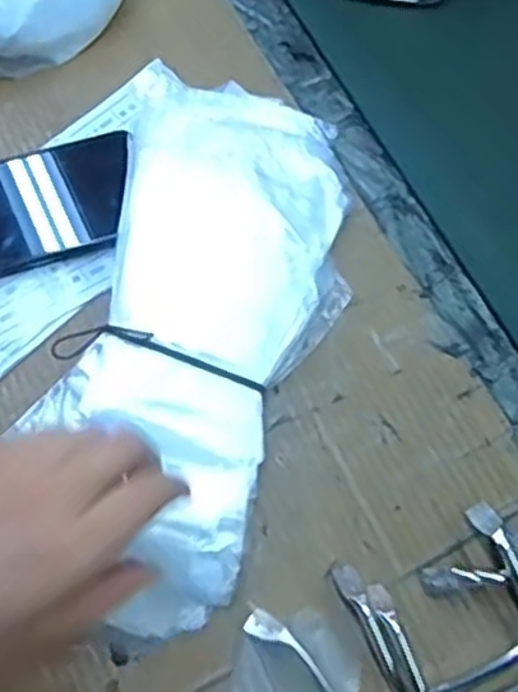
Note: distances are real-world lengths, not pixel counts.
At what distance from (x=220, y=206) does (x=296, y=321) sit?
83mm

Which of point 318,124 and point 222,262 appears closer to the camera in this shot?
point 222,262

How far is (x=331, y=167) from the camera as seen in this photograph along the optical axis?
529 millimetres

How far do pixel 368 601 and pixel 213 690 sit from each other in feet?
0.295

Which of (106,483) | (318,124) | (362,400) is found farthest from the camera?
(318,124)

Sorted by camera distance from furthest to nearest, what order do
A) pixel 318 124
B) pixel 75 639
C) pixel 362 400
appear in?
1. pixel 318 124
2. pixel 362 400
3. pixel 75 639

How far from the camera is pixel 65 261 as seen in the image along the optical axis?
504 mm

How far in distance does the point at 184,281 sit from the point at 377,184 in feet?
0.507

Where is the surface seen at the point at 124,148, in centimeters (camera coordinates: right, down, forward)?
(-8.6, -12.6, 51.4)

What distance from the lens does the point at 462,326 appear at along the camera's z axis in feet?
1.689

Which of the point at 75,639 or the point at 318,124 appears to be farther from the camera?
the point at 318,124

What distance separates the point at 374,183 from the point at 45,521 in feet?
1.038

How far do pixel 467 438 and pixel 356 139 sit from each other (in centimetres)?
20.9

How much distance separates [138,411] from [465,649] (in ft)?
0.687

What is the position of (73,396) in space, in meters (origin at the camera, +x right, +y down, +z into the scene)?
(-0.103, 0.027, 0.461)

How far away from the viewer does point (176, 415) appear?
18.01 inches

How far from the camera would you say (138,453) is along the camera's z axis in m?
0.372

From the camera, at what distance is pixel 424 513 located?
1.566 feet

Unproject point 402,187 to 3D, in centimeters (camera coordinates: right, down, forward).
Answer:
(9.6, -10.7, 54.7)

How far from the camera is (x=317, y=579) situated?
463mm

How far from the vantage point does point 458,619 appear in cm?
45.9

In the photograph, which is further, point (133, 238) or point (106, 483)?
point (133, 238)

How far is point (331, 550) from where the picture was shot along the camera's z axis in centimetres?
46.9
